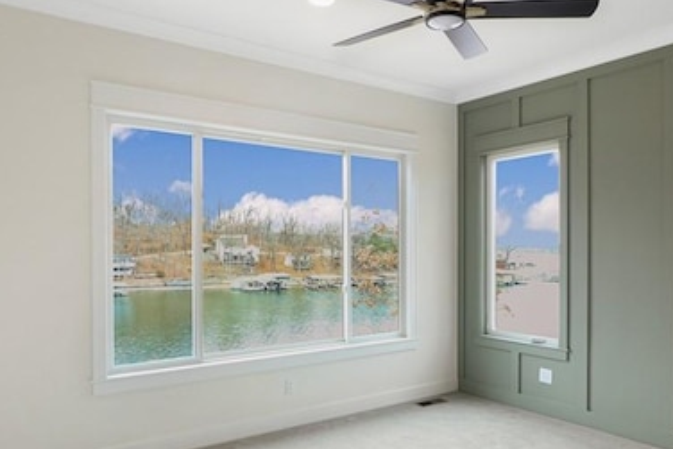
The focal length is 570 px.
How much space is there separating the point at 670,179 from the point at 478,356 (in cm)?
220

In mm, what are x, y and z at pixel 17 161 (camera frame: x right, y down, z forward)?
(-1770, -339, 3300)

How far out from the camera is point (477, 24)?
376 cm

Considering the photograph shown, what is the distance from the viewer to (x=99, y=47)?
3605mm

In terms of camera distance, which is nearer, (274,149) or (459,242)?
(274,149)

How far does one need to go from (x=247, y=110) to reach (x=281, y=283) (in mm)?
1314

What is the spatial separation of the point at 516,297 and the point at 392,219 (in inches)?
50.3

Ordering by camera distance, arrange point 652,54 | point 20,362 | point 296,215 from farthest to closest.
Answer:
point 296,215
point 652,54
point 20,362

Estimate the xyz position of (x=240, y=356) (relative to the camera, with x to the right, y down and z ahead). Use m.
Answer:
(-0.69, 0.97, 4.12)

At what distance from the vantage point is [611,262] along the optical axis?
4.04 m

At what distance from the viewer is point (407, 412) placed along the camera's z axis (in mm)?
4539

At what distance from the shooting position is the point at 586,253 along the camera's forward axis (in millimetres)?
4192

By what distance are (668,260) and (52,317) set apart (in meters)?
3.88

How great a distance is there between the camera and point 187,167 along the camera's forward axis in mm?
3975

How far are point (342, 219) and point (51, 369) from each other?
238 centimetres

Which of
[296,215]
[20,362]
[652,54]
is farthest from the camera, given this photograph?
[296,215]

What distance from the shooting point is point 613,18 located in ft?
11.8

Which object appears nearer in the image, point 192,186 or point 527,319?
point 192,186

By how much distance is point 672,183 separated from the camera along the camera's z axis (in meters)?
3.69

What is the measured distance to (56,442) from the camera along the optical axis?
10.9 feet

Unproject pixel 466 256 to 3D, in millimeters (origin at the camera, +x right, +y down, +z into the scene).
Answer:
(1206, 304, 5206)

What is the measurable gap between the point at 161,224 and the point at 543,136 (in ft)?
9.76
